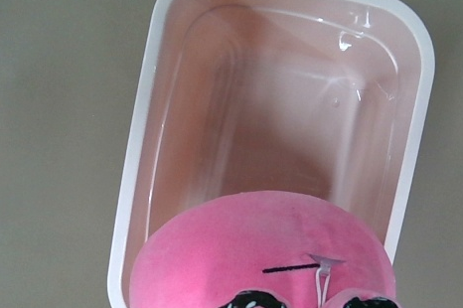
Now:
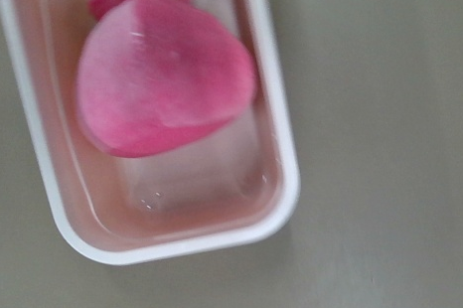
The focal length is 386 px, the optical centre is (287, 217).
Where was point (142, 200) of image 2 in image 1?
hidden
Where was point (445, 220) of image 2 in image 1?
out of view
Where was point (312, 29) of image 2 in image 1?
[431, 158]
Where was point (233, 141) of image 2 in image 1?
hidden
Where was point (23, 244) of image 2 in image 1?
[47, 246]
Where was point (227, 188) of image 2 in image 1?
hidden
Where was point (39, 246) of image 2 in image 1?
[63, 255]
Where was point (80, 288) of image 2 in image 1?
out of view
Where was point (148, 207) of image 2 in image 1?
hidden
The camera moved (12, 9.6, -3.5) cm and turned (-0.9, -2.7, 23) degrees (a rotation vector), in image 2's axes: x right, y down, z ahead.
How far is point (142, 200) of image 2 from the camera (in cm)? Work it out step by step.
Match in image 1: hidden, so can't triangulate
Depth by eye ≈ 50.0 cm
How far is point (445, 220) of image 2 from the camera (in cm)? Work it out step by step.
Match in image 1: out of view, so can't triangulate
Depth by eye ≈ 51.5 cm
